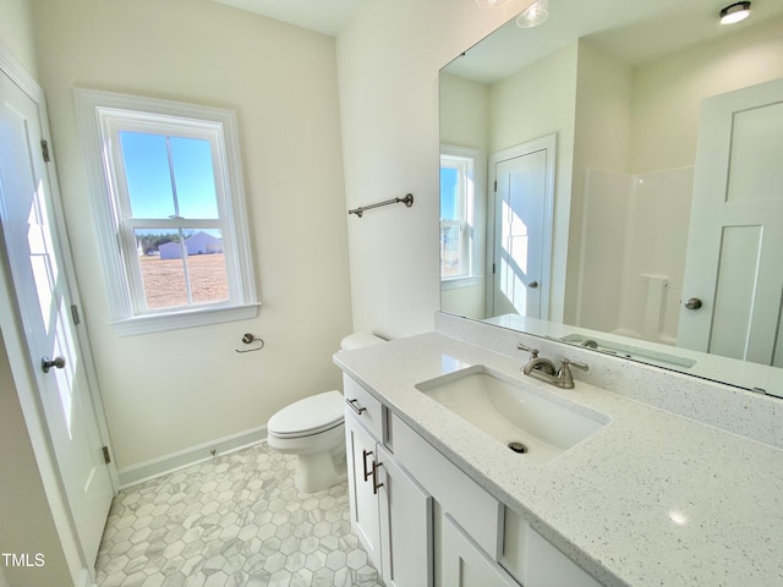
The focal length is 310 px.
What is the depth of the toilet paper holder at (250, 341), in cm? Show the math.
Edge pixels: (236, 348), (263, 348)
True size: about 17.5 cm
Apparent size = 263 - 236 = 27 px
Distance from the camera = focal length * true size / apparent size = 310 * 17.5 / 27 = 200.9 cm
